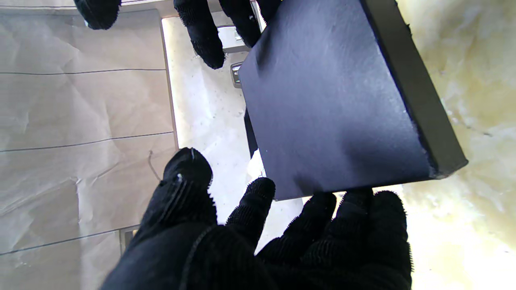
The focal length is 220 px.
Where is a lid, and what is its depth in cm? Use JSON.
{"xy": [334, 104], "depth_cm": 13.3}
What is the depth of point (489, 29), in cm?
15.4
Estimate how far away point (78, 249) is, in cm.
48.2
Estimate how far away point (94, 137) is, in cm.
57.3
